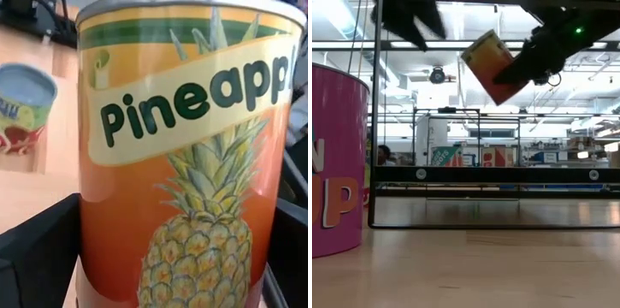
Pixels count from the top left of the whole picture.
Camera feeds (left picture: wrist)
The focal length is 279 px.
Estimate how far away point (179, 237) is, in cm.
7.0
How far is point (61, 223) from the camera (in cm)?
7.9
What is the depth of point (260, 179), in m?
0.07
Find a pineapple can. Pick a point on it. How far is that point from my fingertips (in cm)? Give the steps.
Where the fingertips would meet: at (172, 203), depth ≈ 10.9 cm
Pineapple can: at (189, 146), depth ≈ 6.6 cm
Forward = object depth - fingertip depth = 6.6 - 10.9 = -4.3 cm
Right of the fingertips ≈ 0.0 cm
Down from the fingertips ≈ -2.1 cm
Total distance = √(forward² + right² + down²) = √((-4.3)² + 0.0² + (-2.1)²) = 4.8 cm
